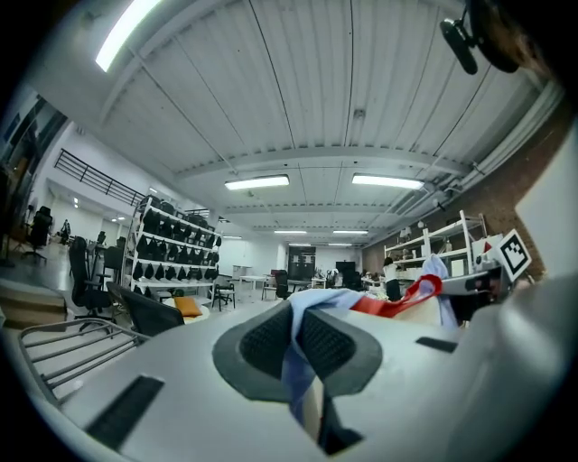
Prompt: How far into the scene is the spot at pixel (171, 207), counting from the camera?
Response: roughly 2118 mm

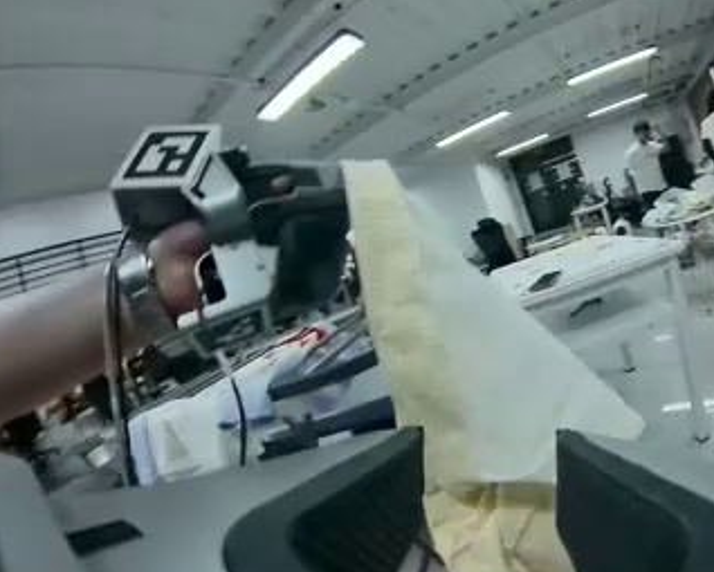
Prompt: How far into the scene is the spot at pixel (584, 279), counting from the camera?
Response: roughly 815 mm

